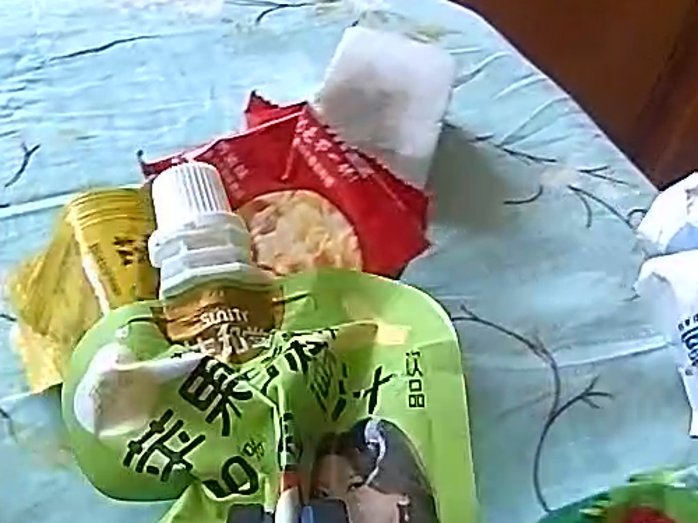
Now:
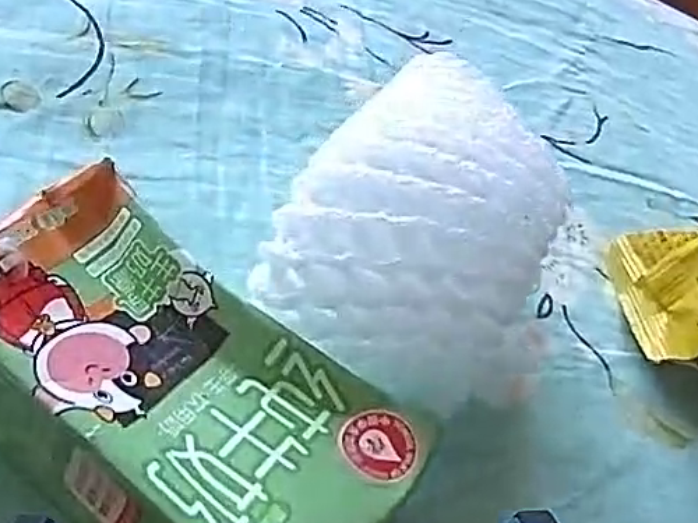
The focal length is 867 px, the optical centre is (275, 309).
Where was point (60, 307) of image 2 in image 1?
out of view
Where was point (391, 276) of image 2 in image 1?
out of view
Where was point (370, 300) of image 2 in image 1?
out of view
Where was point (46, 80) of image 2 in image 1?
out of view
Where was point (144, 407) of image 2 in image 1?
out of view
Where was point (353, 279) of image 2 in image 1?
out of view
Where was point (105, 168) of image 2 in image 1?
out of view
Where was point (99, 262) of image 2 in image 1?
out of view
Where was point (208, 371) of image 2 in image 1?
out of view
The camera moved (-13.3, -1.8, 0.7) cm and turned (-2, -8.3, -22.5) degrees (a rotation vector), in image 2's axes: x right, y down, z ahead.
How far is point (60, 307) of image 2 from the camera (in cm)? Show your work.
Match in image 1: out of view, so can't triangulate
Depth ≈ 14.2 cm
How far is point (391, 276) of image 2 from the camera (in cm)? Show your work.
Match in image 1: out of view, so can't triangulate
Depth ≈ 14.1 cm
